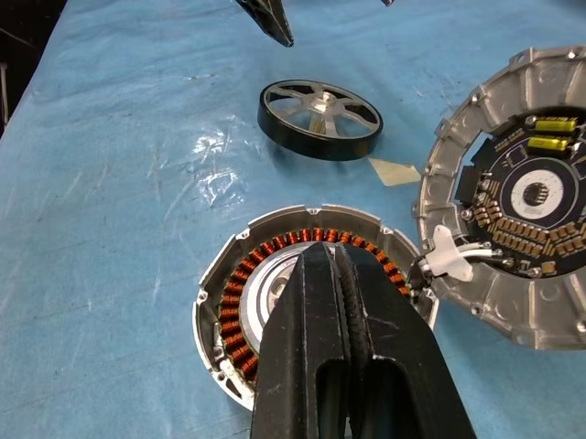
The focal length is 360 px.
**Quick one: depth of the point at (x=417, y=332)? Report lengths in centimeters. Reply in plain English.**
In this image, the depth of the point at (x=417, y=332) is roughly 6.5 cm.

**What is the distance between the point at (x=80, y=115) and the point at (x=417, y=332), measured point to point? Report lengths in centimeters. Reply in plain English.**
Measured point to point, the point at (x=80, y=115) and the point at (x=417, y=332) are 34.2 cm apart.

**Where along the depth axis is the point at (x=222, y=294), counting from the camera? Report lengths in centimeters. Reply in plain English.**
In this image, the depth of the point at (x=222, y=294) is roughly 15.3 cm.

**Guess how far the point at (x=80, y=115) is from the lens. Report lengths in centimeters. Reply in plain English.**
From where the picture was taken, the point at (x=80, y=115) is about 31.1 cm away.

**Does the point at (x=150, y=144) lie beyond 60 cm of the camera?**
no

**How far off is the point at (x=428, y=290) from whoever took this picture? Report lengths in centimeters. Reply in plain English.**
In camera coordinates, the point at (x=428, y=290) has a depth of 13.8 cm.

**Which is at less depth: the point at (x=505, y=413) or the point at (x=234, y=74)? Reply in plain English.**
Between the point at (x=505, y=413) and the point at (x=234, y=74), the lens is nearest to the point at (x=505, y=413).

